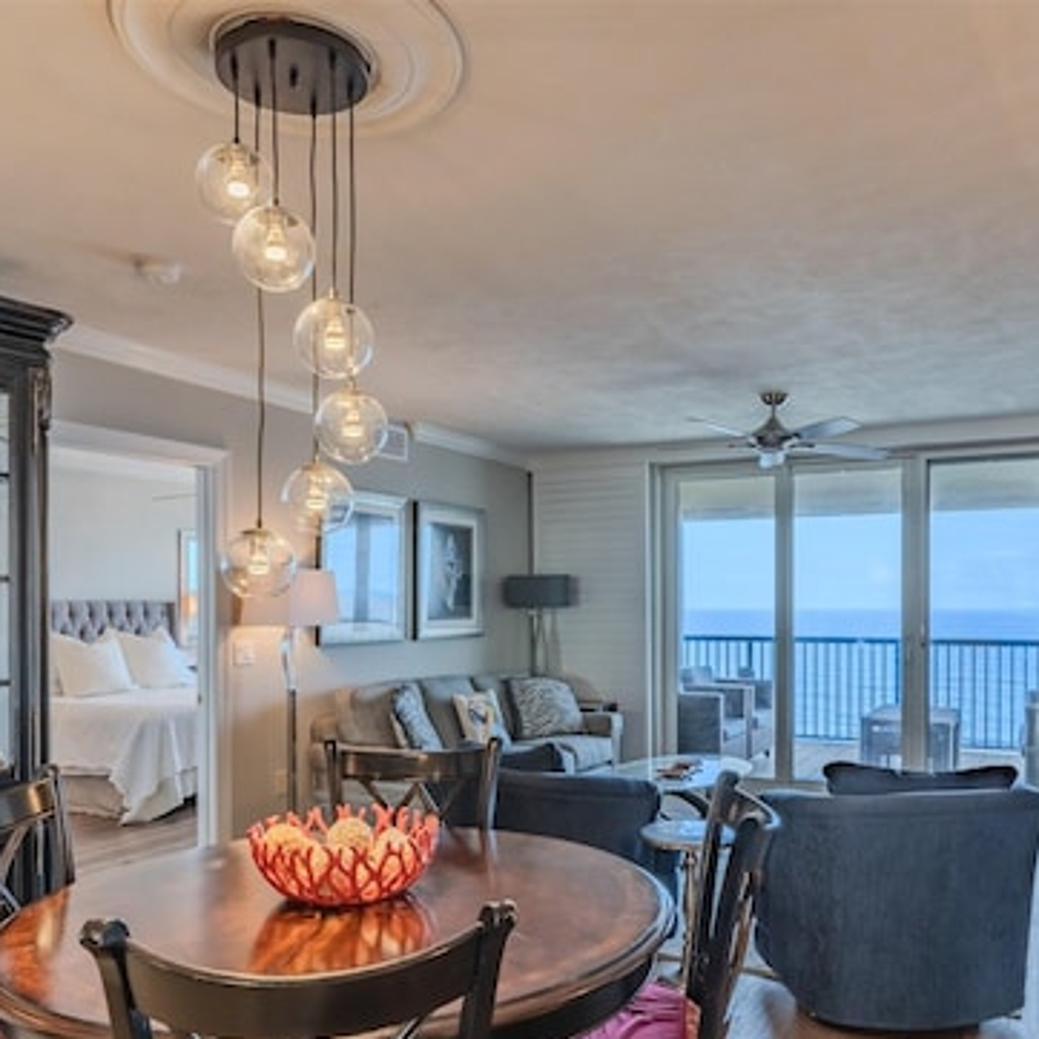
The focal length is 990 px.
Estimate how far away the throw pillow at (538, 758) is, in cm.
380.1
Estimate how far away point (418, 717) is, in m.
5.473
